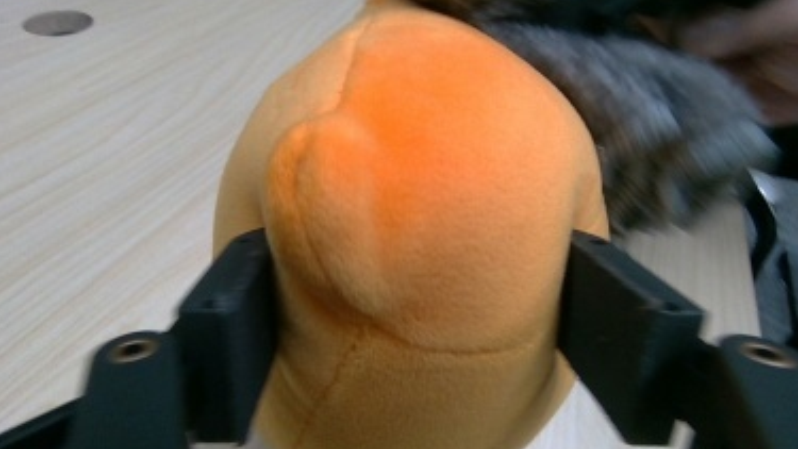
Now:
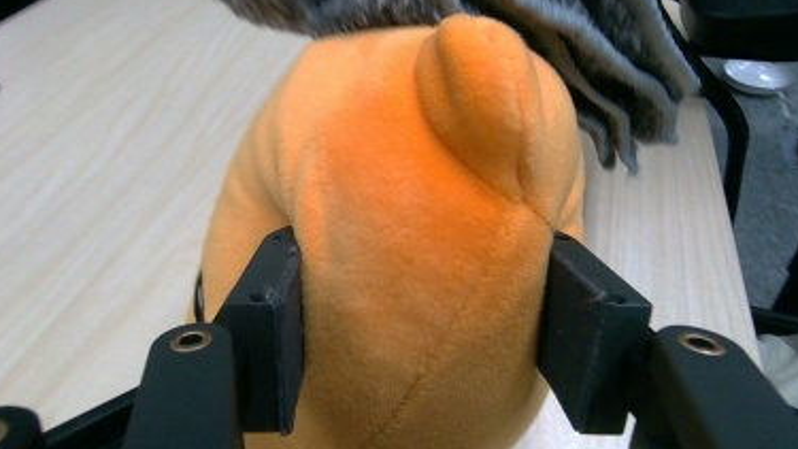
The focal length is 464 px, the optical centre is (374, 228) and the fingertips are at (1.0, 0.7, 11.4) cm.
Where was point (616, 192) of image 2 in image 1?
[657, 248]
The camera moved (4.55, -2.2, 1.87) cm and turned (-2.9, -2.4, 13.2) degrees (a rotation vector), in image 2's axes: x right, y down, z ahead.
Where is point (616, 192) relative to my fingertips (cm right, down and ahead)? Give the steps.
In image 1: (657, 248)
Lens distortion: small
Corrected for the turn = (657, 248) rotated by (2.9, 2.4, -13.2) degrees = (679, 156)
Parallax in x = 679 − 616 = 63 px
Pixels from centre = 679 − 374 = 305 px
Depth = (focal length × move right − pixels from centre × move ahead) / parallax = (464 × 4.55 − 305 × 1.87) / 63 = (2111.2 − 570.35) / 63 = 1540.85 / 63 = 24.5 cm
Right of the camera = (x − centre x) × depth / focal length = (616 − 374) × 24.5 / 464 = 12.8 cm
Down from the camera = (y − centre y) × depth / focal length = (192 − 228) × 24.5 / 464 = -1.9 cm
Offset = (right, down, depth) − fingertips = (12.8, -1.9, 24.5) − (1.0, 0.7, 11.4) = (11.8, -2.6, 13.1) cm
Is that point where the fingertips would close? no
